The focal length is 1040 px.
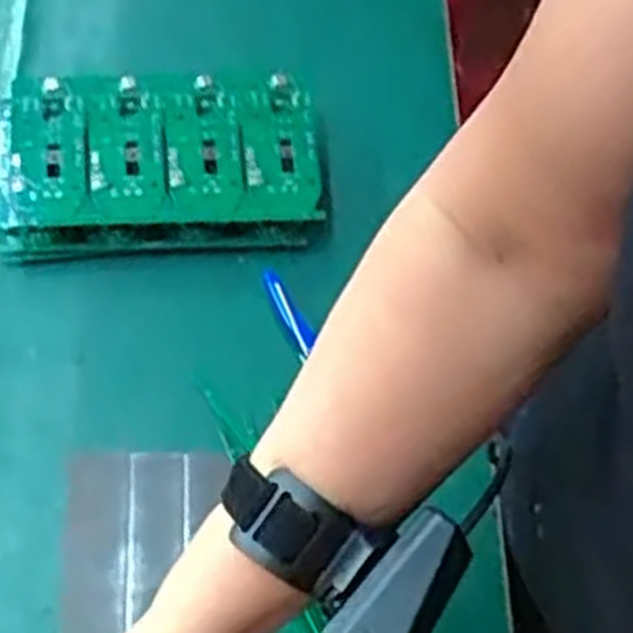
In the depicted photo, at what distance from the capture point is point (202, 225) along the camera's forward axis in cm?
67.0

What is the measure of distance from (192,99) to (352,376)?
1.157ft

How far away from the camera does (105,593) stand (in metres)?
0.55

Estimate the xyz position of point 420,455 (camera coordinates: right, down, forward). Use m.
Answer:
(0.041, 0.055, 0.409)

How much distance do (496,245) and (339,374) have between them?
0.07m

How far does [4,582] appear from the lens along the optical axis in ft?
1.80

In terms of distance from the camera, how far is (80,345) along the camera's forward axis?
640mm

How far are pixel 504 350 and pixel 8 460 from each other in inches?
12.63

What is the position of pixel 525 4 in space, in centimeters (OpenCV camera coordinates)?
(27.7, -41.3, 149.4)

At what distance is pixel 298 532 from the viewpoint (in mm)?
399

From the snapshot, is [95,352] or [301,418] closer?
[301,418]

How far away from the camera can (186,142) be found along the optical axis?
27.05 inches

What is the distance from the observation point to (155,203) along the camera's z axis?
66.7cm

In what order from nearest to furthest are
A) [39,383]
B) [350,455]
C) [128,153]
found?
[350,455] < [39,383] < [128,153]

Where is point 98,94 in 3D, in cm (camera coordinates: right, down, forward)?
(-14.5, -14.5, 70.5)

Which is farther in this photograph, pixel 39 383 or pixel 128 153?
pixel 128 153

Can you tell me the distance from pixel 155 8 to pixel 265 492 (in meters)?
0.60

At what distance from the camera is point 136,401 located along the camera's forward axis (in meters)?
0.62

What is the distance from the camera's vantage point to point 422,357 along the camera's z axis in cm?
40.0

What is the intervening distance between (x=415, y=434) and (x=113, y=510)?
23.3 cm

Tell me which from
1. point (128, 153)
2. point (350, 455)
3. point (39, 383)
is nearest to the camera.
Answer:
point (350, 455)

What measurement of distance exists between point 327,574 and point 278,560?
0.03 m
